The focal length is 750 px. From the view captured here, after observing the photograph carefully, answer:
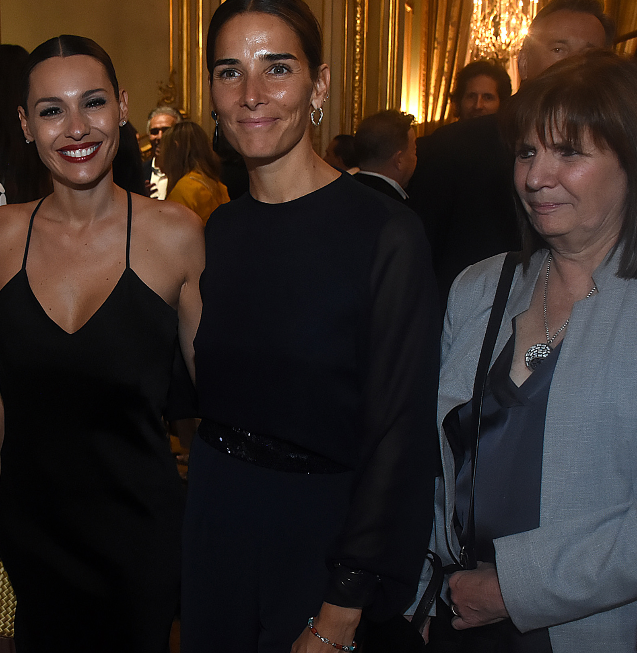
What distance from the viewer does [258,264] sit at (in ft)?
4.38

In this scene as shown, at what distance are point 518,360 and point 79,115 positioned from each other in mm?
991

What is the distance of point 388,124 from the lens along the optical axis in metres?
3.50

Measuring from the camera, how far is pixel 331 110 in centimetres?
749

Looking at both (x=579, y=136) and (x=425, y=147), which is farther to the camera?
(x=425, y=147)

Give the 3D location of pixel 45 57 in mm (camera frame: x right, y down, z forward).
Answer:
(-553, -545, 1543)

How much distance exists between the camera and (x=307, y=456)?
1.28 metres

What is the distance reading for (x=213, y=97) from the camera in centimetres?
137

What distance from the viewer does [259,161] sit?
1349 mm

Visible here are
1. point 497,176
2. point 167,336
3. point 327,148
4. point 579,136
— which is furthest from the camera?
point 327,148

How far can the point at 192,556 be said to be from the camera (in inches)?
54.0

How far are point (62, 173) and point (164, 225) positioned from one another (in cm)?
23

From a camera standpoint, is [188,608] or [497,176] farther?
[497,176]

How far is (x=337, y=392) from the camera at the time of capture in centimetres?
125

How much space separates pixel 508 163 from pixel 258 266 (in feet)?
3.85

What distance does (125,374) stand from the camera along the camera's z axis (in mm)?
1500

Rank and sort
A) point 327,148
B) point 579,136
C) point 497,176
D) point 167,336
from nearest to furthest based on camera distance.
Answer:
point 579,136
point 167,336
point 497,176
point 327,148

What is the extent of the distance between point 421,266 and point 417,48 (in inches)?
340

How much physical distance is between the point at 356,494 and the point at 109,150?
2.94ft

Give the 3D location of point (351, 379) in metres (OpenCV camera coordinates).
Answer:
(0.06, 0.09, 1.26)

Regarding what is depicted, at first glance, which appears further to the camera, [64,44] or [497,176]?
[497,176]

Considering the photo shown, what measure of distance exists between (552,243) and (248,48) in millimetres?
619

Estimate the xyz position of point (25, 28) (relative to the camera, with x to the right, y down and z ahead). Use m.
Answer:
(-2.58, -2.61, 6.70)
